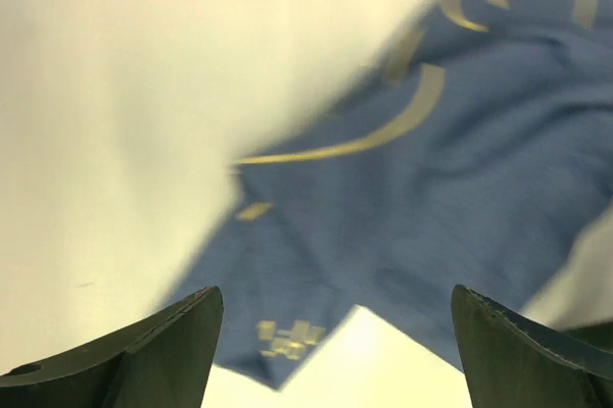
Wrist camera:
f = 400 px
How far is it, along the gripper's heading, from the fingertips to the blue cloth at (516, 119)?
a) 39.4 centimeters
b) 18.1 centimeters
b)
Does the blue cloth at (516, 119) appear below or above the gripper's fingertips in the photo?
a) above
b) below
a)
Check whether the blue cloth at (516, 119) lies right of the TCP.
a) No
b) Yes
b)
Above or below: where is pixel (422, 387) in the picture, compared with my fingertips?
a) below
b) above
a)
